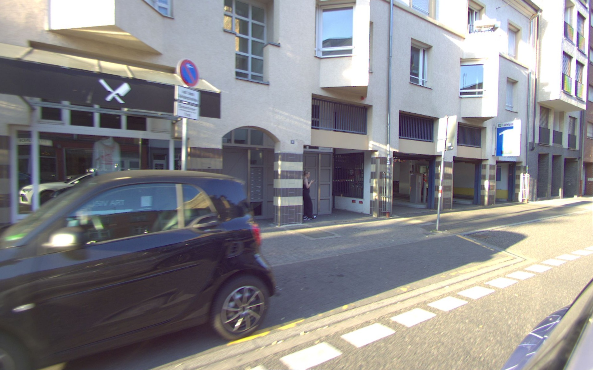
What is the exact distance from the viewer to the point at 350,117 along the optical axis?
484 inches

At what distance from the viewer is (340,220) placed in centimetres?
972

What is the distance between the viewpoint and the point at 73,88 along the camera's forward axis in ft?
16.2

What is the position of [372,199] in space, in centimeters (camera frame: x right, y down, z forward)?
(287, 62, 1108)

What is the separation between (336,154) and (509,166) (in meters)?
12.1

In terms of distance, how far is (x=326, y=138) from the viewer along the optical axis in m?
9.71

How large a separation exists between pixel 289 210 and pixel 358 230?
6.54 feet

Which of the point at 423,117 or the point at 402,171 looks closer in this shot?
the point at 423,117

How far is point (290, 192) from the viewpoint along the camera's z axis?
29.0 feet

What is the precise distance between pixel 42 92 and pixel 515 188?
21.3 metres

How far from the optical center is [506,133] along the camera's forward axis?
14835 mm

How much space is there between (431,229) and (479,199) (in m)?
8.90

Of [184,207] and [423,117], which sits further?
[423,117]

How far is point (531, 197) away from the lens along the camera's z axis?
704 inches

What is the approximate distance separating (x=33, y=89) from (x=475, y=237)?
32.0 ft

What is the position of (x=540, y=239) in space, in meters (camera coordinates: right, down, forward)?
(6.06, 1.37, 7.49)

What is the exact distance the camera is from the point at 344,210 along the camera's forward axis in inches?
487

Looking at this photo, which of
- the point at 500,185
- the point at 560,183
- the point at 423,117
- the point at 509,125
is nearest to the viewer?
the point at 423,117

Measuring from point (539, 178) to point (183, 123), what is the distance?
22584 mm

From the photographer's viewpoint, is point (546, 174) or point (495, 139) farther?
point (546, 174)

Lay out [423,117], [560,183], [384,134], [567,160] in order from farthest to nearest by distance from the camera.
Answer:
[567,160]
[560,183]
[423,117]
[384,134]

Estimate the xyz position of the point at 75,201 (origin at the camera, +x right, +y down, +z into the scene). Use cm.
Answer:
(-175, 15, 247)

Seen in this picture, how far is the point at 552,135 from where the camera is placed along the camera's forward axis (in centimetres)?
1938
